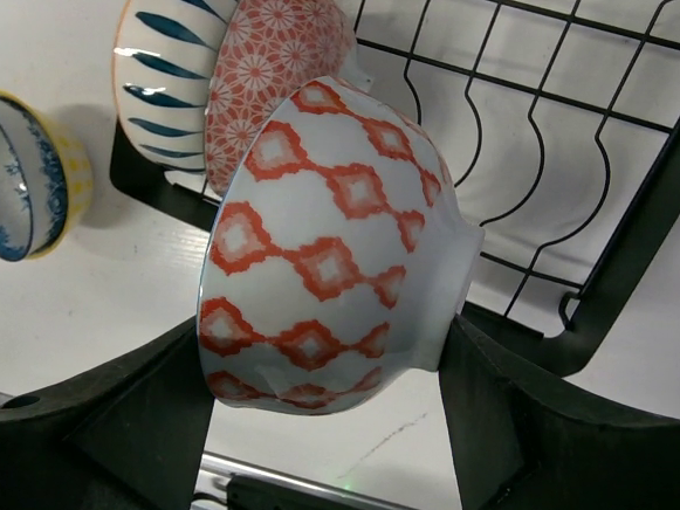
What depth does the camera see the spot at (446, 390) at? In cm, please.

13.1

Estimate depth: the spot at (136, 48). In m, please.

0.198

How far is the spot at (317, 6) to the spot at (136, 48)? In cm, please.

8.0

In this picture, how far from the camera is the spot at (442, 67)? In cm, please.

26.5

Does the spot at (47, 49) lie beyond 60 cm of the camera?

No.

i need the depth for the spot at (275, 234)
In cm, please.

10.8

